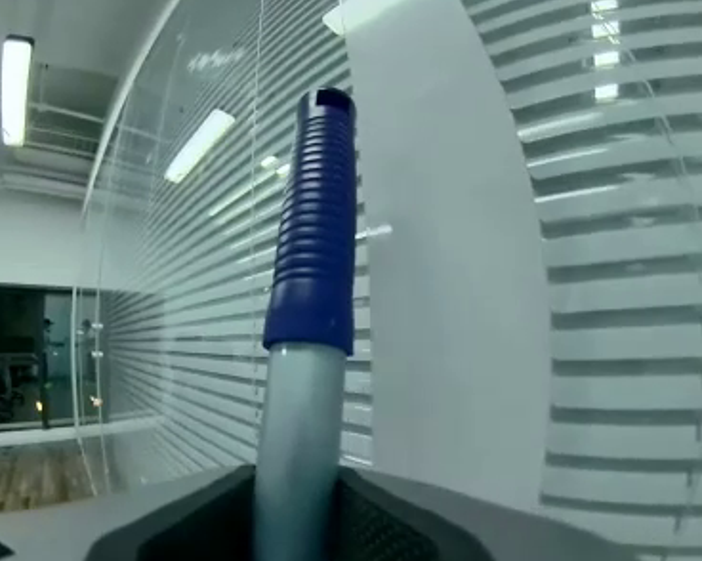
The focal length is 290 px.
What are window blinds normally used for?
They are used to control light and give privacy.
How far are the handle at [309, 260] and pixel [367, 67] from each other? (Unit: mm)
211mm.
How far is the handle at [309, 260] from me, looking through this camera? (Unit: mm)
98mm.
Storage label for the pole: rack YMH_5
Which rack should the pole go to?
The pole should go to rack YMH_5.
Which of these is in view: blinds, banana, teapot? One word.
Blinds
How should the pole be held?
Firmly, by its ribbed grip.
